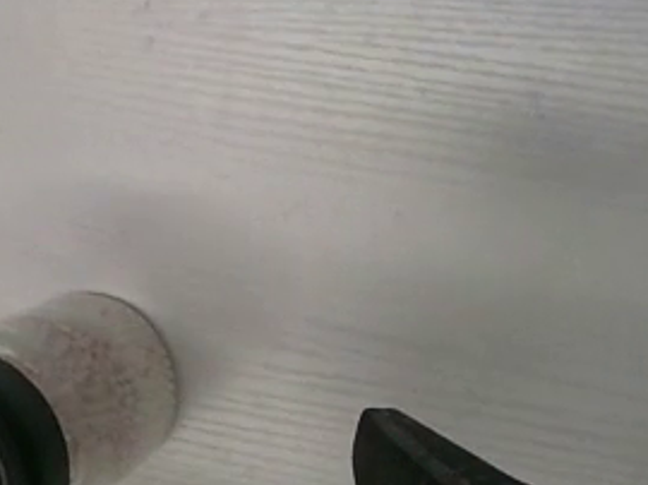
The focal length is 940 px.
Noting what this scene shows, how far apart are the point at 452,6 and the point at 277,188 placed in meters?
0.07

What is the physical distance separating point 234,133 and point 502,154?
80 millimetres

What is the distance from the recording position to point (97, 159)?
12.17 inches

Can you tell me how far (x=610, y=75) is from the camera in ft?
0.92

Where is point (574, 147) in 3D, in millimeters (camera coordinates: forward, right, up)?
(285, 69, 26)

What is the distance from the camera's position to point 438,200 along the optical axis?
29.2 cm

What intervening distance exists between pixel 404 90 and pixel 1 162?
0.14 m

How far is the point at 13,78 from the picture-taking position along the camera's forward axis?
0.31 metres

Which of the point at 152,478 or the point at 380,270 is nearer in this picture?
the point at 380,270

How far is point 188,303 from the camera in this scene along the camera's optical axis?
309mm

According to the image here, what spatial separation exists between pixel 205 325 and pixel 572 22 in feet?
0.46

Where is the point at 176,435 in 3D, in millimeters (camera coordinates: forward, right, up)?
(316, -50, -66)

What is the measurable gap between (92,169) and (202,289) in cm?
5.5

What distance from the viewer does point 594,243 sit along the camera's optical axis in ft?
0.94

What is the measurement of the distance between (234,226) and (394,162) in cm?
5.4

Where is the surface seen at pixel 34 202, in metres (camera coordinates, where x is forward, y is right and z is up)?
(0.315, -0.099, 0.014)

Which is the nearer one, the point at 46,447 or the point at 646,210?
the point at 46,447

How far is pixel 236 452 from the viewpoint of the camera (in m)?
0.31

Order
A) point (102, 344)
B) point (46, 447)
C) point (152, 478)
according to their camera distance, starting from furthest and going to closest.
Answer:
point (152, 478) > point (102, 344) > point (46, 447)

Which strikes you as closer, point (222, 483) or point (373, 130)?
point (373, 130)

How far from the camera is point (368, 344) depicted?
0.30 m

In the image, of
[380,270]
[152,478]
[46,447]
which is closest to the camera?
[46,447]

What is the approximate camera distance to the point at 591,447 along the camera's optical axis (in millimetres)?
292
